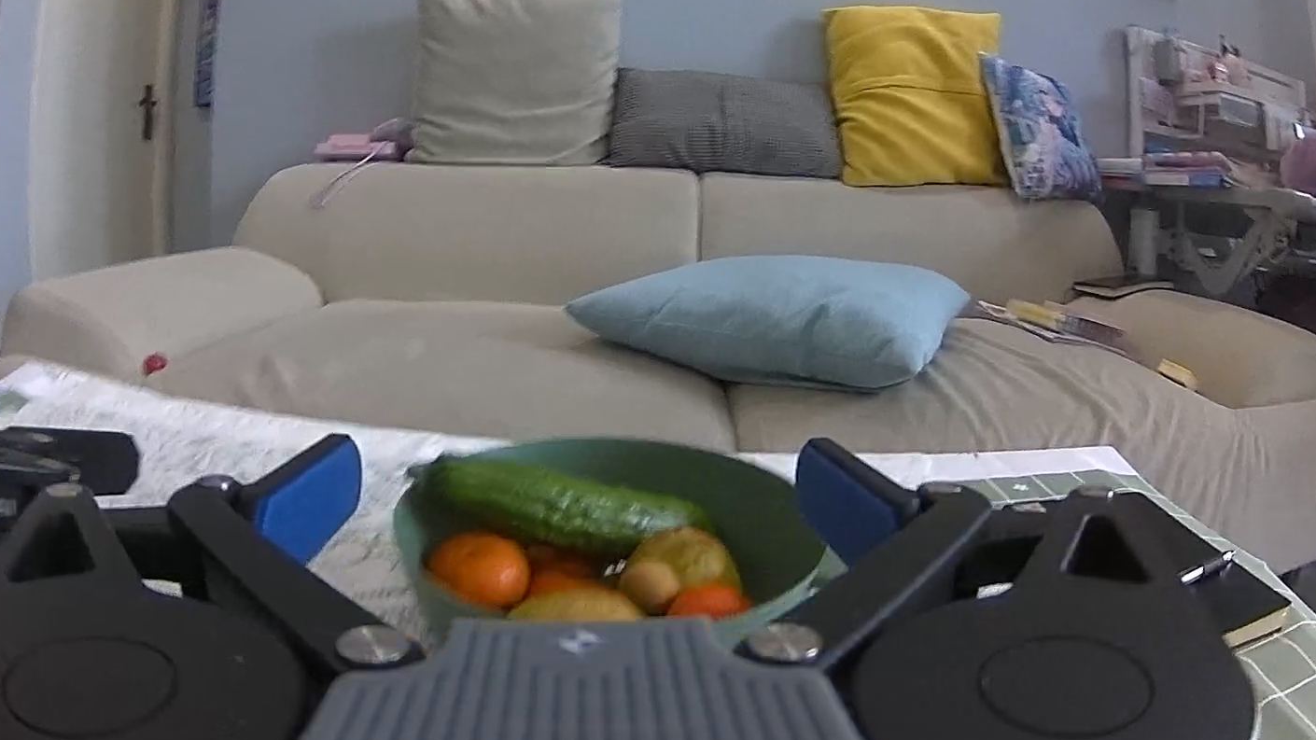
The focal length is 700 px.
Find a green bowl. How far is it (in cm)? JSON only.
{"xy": [779, 555], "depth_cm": 31.8}
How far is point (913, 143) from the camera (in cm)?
131.8
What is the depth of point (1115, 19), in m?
1.344
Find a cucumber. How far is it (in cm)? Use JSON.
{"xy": [521, 501], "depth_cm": 31.8}
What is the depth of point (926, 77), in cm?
133.2
